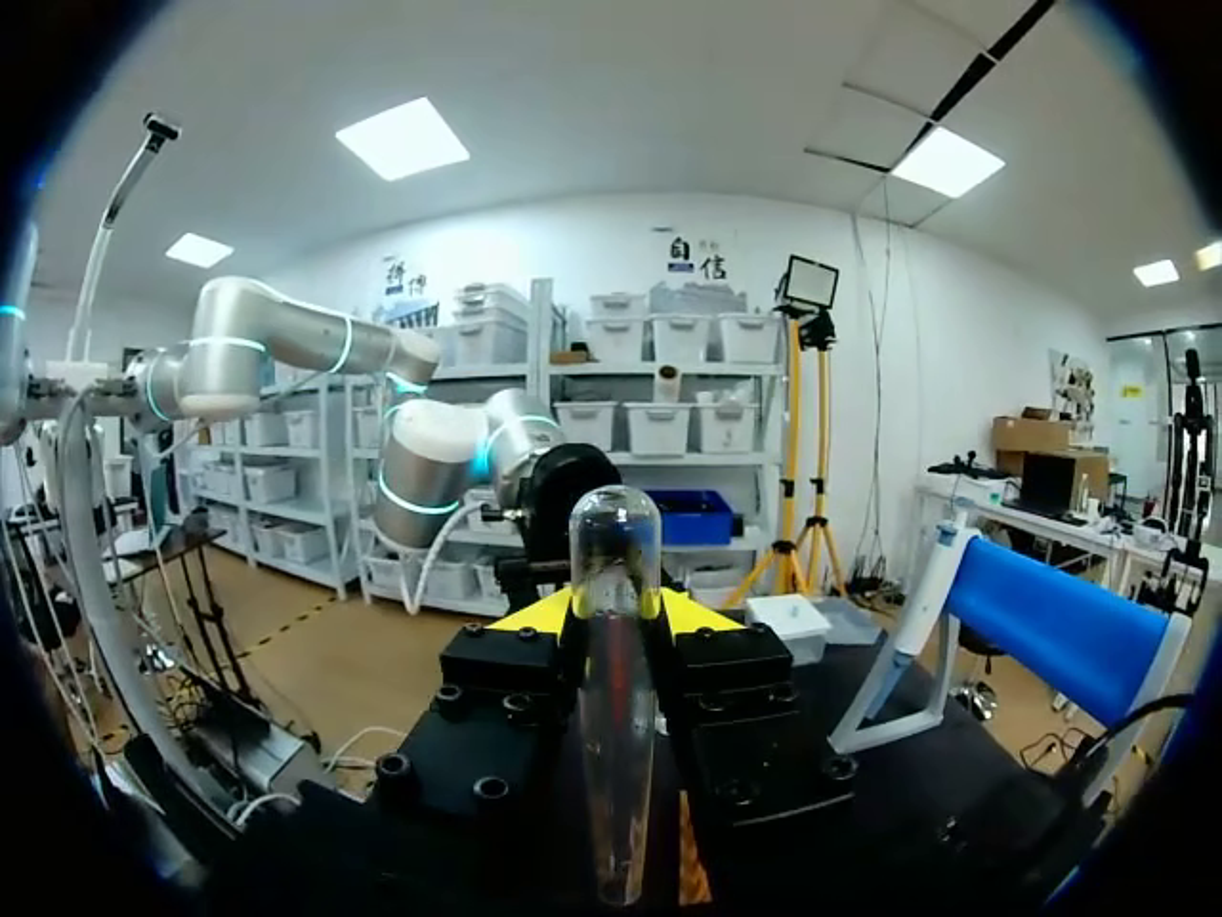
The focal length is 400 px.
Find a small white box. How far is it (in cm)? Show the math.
Location: (655, 425)
Endpoints: (629, 429), (688, 429)
Span in the image = 688 - 629 = 59 px
True span ≈ 26.0 cm
Depth = focal length * true span / span in the image = 400 * 26.0 / 59 = 176.3 cm
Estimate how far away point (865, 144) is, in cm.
140.4
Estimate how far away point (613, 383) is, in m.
2.209
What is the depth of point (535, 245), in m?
2.347
